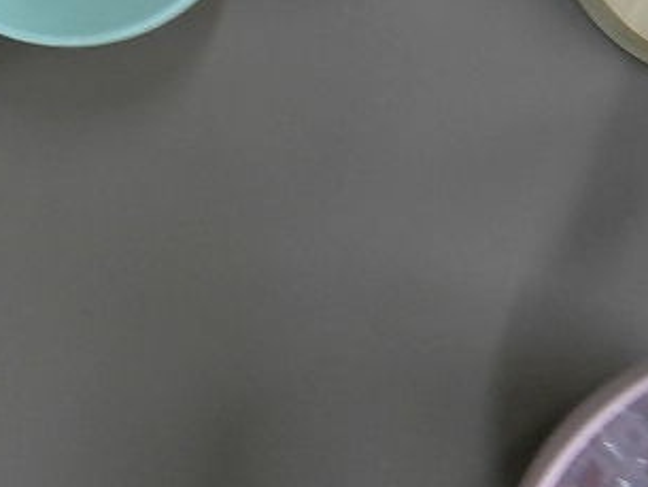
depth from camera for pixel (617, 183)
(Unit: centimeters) 41 cm
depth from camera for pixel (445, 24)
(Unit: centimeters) 41 cm
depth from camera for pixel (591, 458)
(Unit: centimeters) 38 cm
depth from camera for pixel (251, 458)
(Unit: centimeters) 41 cm
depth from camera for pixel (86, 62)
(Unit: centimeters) 40 cm
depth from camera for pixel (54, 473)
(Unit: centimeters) 41 cm
